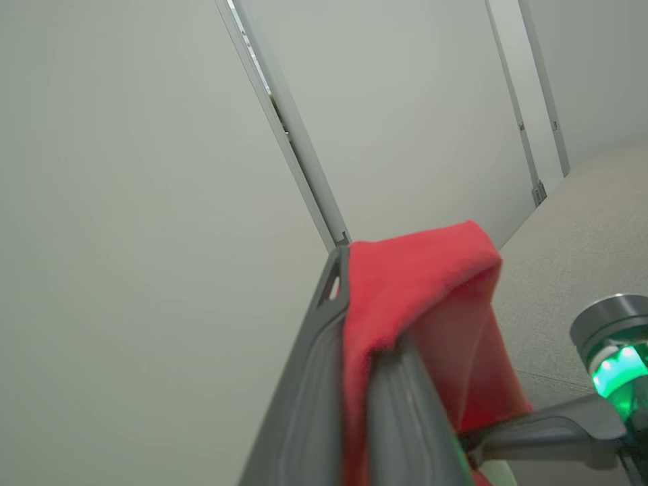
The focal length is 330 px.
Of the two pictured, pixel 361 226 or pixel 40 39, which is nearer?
pixel 40 39

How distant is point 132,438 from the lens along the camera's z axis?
538 mm

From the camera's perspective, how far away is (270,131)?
0.683m

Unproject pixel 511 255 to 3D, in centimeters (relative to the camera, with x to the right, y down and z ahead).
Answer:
(38.9, 2.6, 64.2)

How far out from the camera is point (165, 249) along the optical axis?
22.53 inches

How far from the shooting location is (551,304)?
0.454 metres

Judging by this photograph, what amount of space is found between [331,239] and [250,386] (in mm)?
342

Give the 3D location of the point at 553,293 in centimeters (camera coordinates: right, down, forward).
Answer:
(35.3, 7.8, 47.1)

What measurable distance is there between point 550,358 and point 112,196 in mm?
662

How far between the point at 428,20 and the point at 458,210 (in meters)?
0.614

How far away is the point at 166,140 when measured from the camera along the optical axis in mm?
573

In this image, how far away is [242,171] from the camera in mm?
649

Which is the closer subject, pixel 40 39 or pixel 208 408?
pixel 40 39

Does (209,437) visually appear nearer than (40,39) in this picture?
No

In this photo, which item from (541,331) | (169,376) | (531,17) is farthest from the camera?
(531,17)

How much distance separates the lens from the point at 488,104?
3.890 ft

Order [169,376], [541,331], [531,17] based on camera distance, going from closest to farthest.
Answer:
[541,331]
[169,376]
[531,17]

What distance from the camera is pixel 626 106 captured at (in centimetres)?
95.6

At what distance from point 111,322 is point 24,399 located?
13.5 centimetres

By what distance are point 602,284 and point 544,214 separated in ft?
1.129

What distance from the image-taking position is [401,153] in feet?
2.957

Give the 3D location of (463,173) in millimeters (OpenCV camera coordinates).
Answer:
(482, -241, 1084)

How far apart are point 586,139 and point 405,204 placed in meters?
0.782
